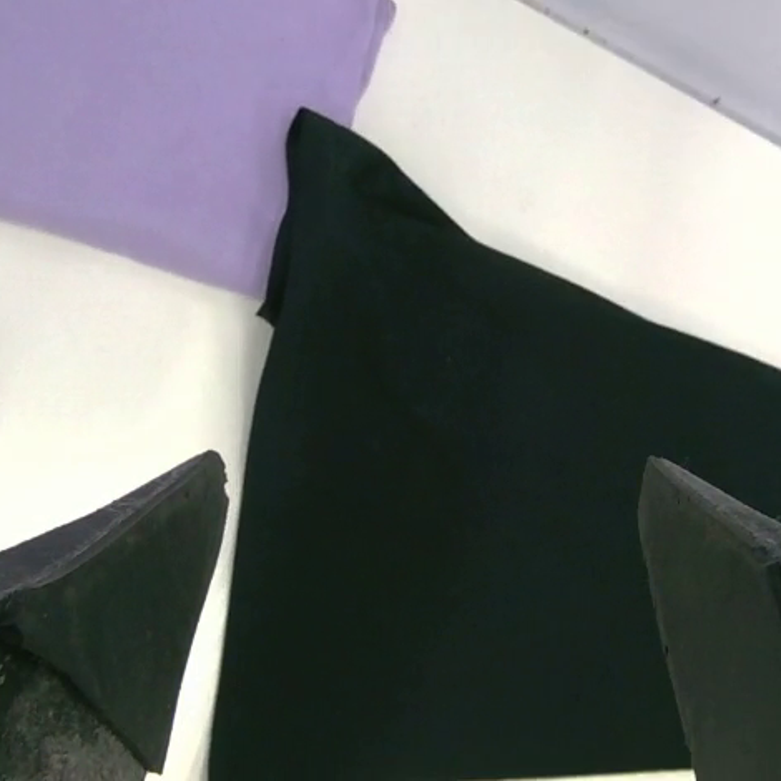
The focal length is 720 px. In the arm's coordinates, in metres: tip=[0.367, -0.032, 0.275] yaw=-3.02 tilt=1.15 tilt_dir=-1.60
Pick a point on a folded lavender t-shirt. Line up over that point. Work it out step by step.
Folded lavender t-shirt: at (102, 117)
Where the gripper would land: (275, 522)
Gap right in the picture ≈ -0.106 m
Gap up in the picture ≈ 0.207 m
Picture right, in the arm's axes = (cos(yaw), sin(yaw)) = (cos(-3.02), sin(-3.02)) = (-0.993, -0.121)
Picture up, in the arm's axes = (-sin(yaw), cos(yaw)) = (0.121, -0.993)
Move = gap right × picture right + gap up × picture up = -0.106 × (-0.993, -0.121) + 0.207 × (0.121, -0.993) = (0.130, -0.193) m
Goal = tip + move = (0.367, -0.032) + (0.130, -0.193) = (0.497, -0.225) m
Length of the move = √(0.130² + (-0.193)²) = 0.233 m
Already lined up (within 0.02 m)? 0.233 ≥ 0.02, so no
